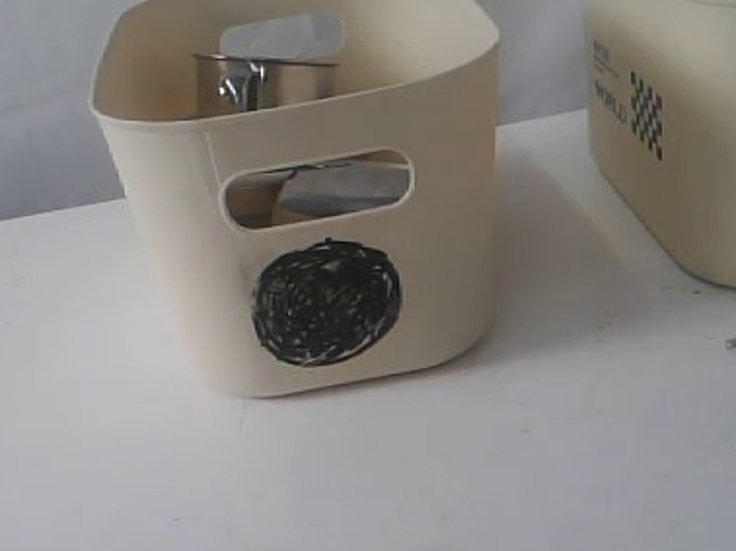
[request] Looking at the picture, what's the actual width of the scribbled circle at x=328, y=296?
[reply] Best guess: 6.9 cm.
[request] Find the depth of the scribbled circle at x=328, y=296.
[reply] Around 43.3 cm.
